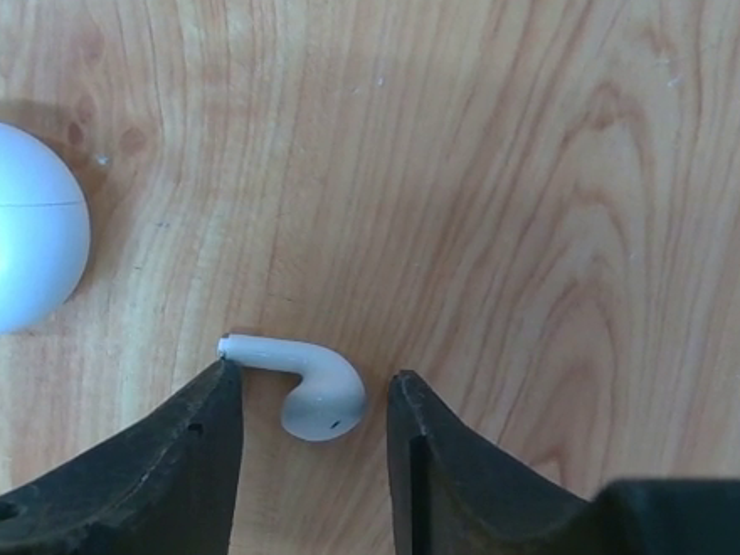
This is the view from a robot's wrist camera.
From the viewpoint of this photo, the surface at (x=713, y=4) is 14 cm away.
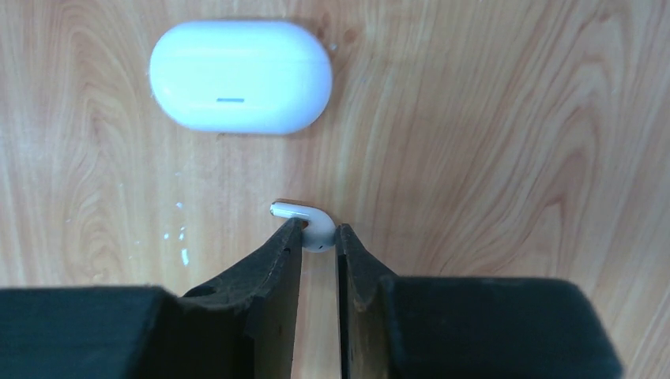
From the viewpoint of this photo, the surface at (x=303, y=243) is 15 cm away.
